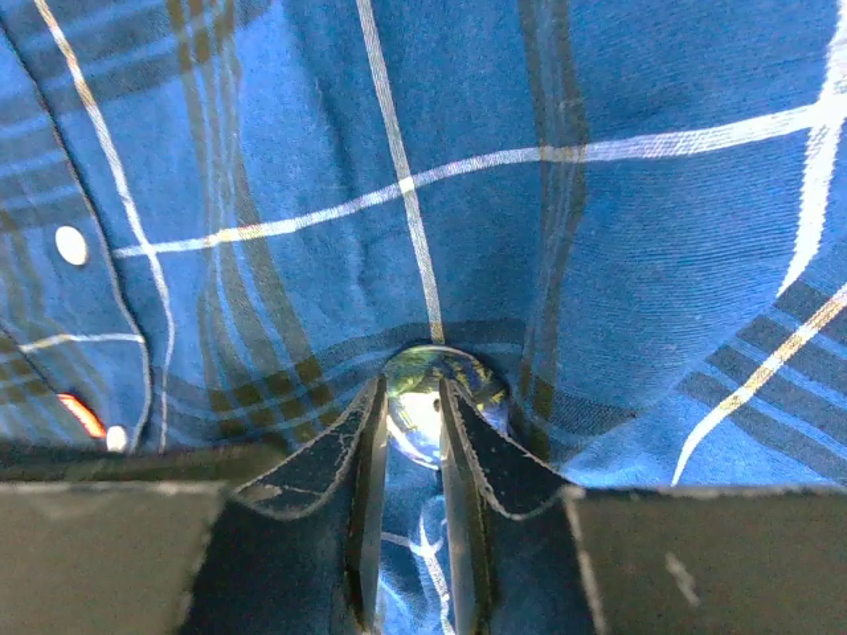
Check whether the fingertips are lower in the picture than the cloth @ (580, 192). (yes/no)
Yes.
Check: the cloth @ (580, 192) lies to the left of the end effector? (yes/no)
no
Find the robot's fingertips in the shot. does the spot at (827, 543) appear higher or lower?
In the shot, the spot at (827, 543) appears lower than the robot's fingertips.
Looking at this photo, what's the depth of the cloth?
Close to 8.7 centimetres.
